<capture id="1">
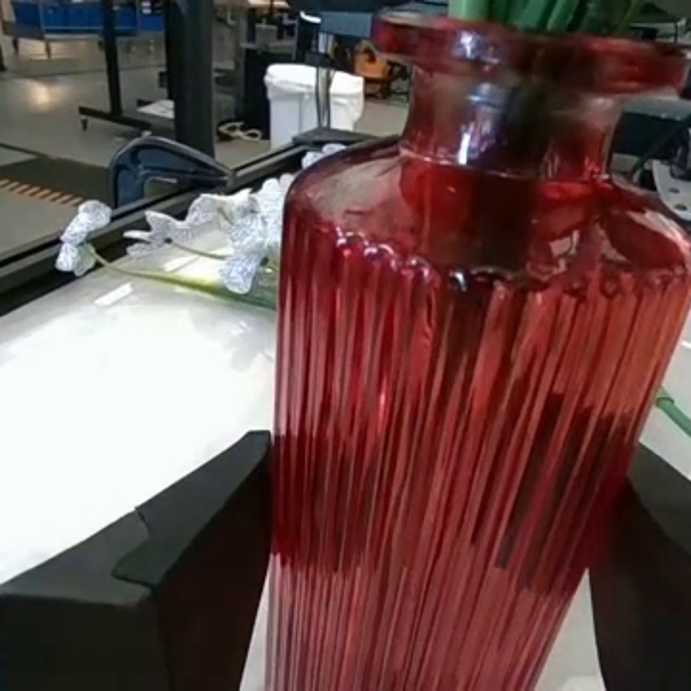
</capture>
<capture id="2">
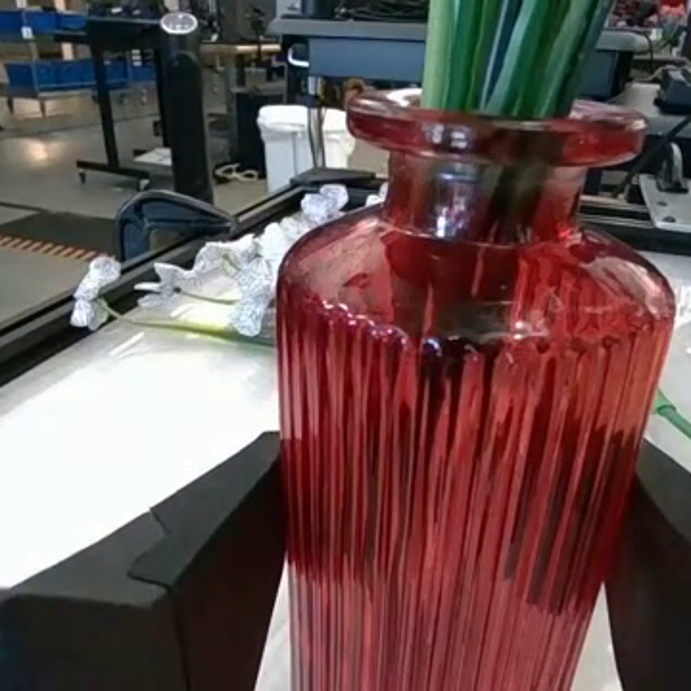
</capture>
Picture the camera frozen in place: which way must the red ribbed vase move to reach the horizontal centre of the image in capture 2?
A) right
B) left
B)

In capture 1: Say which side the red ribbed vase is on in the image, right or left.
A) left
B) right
B)

